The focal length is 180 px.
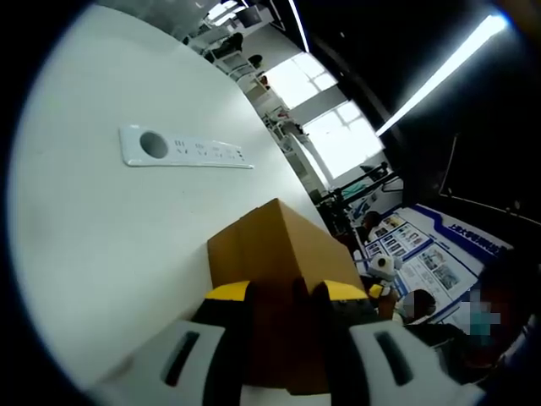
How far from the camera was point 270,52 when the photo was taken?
3867 mm

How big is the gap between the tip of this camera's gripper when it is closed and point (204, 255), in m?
0.12

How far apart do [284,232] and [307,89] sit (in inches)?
207.94

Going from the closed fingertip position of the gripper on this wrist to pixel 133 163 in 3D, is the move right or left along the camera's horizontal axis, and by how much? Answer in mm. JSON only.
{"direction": "left", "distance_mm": 184}

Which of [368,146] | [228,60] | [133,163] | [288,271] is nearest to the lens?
[288,271]

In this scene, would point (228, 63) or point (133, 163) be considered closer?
point (133, 163)

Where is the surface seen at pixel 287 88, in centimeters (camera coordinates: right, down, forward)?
(14.7, -333.9, 433.1)

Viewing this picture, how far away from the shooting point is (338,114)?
4165mm

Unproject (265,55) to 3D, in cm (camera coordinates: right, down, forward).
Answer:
(-52.7, -445.2, 390.4)

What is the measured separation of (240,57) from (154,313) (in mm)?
3025

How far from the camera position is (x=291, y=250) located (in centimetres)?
11.9

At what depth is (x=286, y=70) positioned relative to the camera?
13.774 feet

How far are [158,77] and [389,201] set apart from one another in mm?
4843

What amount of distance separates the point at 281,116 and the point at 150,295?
476.5 cm

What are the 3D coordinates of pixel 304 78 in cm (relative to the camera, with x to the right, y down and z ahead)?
(63.4, -364.1, 416.2)

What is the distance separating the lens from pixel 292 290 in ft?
0.35

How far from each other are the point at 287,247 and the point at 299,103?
16.773ft

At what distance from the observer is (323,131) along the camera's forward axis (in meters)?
4.34

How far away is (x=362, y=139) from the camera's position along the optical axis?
4109mm

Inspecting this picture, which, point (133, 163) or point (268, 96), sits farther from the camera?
point (268, 96)

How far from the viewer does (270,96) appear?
4.27m

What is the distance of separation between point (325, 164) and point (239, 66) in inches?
123.83

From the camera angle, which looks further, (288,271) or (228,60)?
(228,60)

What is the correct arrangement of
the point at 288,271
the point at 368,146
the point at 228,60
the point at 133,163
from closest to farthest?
the point at 288,271 → the point at 133,163 → the point at 228,60 → the point at 368,146

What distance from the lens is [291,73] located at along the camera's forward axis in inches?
165.21

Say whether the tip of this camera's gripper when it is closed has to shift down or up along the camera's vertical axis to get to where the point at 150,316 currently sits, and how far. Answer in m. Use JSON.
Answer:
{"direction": "down", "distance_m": 0.051}

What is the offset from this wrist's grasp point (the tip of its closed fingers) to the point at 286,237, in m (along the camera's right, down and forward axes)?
(0.006, -0.028, 0.001)
